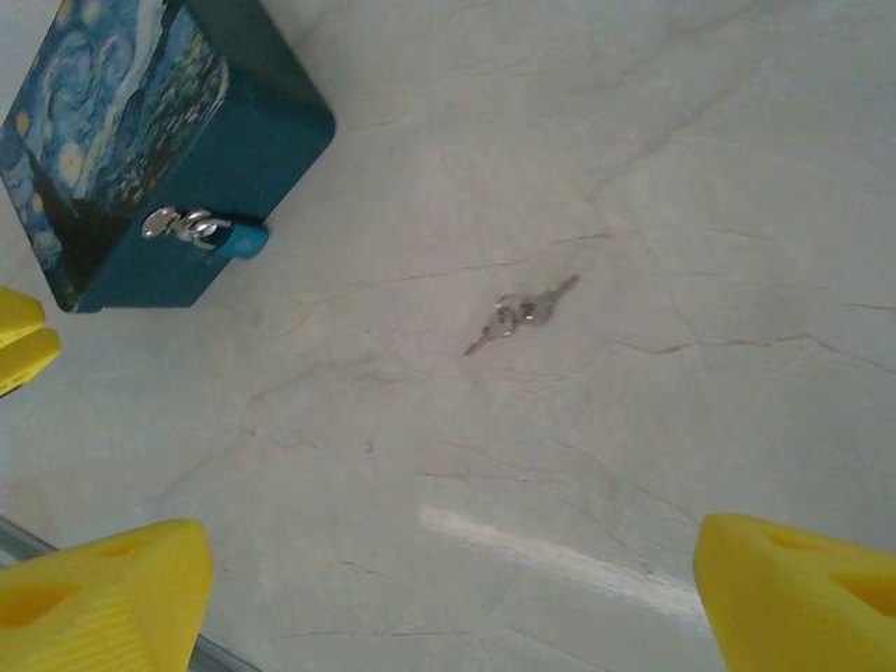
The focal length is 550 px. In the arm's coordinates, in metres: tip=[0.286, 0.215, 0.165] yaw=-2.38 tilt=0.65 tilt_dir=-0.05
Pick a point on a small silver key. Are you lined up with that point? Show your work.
Small silver key: pixel (522, 312)
Going straight down, the gripper lands at: (623, 418)
Error right in the picture ≈ -0.043 m
Error up in the picture ≈ 0.045 m
Picture right, in the arm's axes = (cos(yaw), sin(yaw)) = (cos(-2.38), sin(-2.38)) = (-0.724, -0.690)
Picture up, in the arm's axes = (-sin(yaw), cos(yaw)) = (0.690, -0.724)
Move = error right * picture right + error up * picture up = -0.043 * (-0.724, -0.690) + 0.045 * (0.690, -0.724) = (0.062, -0.003) m
Target = tip + move = (0.286, 0.215) + (0.062, -0.003) = (0.348, 0.212) m
Length of the move = sqrt(0.062^2 + (-0.003)^2) = 0.062 m
Lined up (within 0.02 m)? 0.062 >= 0.02, so no
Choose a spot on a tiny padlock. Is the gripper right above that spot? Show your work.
Tiny padlock: pixel (212, 231)
Going straight down, the gripper lands at: (623, 418)
Error right in the picture ≈ -0.207 m
Error up in the picture ≈ 0.093 m
Picture right, in the arm's axes = (cos(yaw), sin(yaw)) = (cos(-2.38), sin(-2.38)) = (-0.724, -0.690)
Picture up, in the arm's axes = (-sin(yaw), cos(yaw)) = (0.690, -0.724)
Move = error right * picture right + error up * picture up = -0.207 * (-0.724, -0.690) + 0.093 * (0.690, -0.724) = (0.214, 0.075) m
Target = tip + move = (0.286, 0.215) + (0.214, 0.075) = (0.500, 0.290) m
Length of the move = sqrt(0.214^2 + 0.075^2) = 0.227 m
Lined up (within 0.02 m)? 0.227 >= 0.02, so no
